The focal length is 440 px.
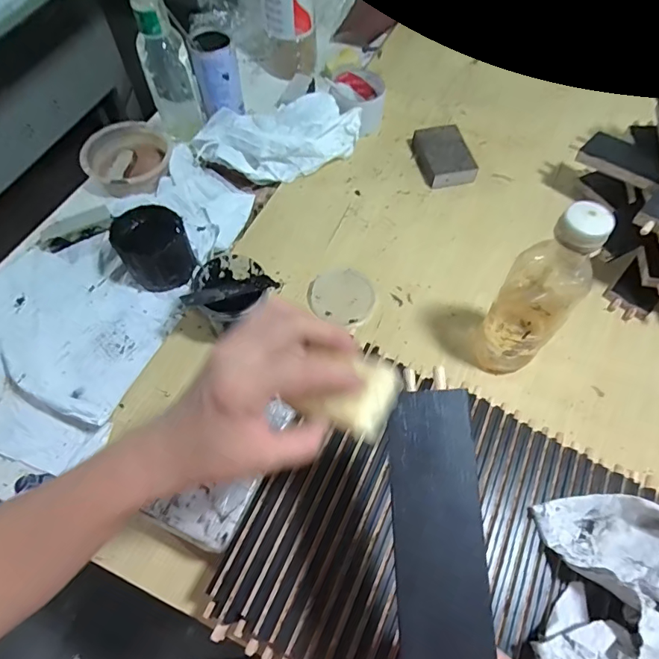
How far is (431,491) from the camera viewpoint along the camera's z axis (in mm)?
265

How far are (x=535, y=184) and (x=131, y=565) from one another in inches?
28.74

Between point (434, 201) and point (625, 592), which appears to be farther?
point (434, 201)

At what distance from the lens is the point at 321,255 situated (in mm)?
625

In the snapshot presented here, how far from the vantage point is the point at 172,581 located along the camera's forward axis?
1.315ft

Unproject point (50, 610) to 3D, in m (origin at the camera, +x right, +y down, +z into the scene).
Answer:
(-0.697, 0.702, 1.023)

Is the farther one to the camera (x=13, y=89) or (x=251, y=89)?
(x=13, y=89)

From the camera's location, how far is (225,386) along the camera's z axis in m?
0.24

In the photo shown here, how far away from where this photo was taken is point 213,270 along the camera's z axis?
525 millimetres

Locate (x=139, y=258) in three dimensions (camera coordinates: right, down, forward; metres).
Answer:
(-0.233, -0.083, 0.560)

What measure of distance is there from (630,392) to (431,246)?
1.007 ft

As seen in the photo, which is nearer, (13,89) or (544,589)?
(544,589)

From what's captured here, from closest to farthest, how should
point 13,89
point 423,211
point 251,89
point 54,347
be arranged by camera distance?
point 54,347 < point 423,211 < point 251,89 < point 13,89

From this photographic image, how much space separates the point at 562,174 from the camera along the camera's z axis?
703 millimetres

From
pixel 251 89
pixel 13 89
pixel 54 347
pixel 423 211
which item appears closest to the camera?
pixel 54 347

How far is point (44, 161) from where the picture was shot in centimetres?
158.8

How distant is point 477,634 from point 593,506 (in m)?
0.22

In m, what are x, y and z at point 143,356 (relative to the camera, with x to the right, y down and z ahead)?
(-0.232, 0.037, 0.554)

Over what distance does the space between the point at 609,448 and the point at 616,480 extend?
0.252 feet

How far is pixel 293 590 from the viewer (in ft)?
1.15

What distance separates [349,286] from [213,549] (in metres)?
0.35

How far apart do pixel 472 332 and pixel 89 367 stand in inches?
18.70

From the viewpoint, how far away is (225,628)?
34.7 cm
